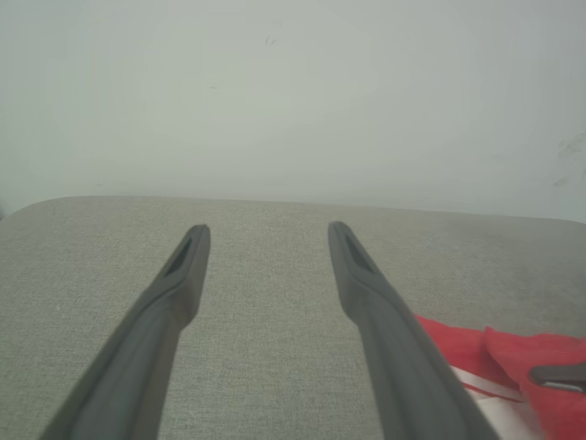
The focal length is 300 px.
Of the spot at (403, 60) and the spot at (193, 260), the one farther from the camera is the spot at (403, 60).
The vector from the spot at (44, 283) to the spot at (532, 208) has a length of 40.3 inches.
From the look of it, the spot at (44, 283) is 12.1 inches from the camera.
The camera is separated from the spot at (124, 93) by 23.1 inches.
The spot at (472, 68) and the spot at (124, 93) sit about 28.2 inches from each other.
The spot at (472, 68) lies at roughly 23.7 inches from the camera.
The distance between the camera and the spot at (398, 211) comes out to 21.1 inches.
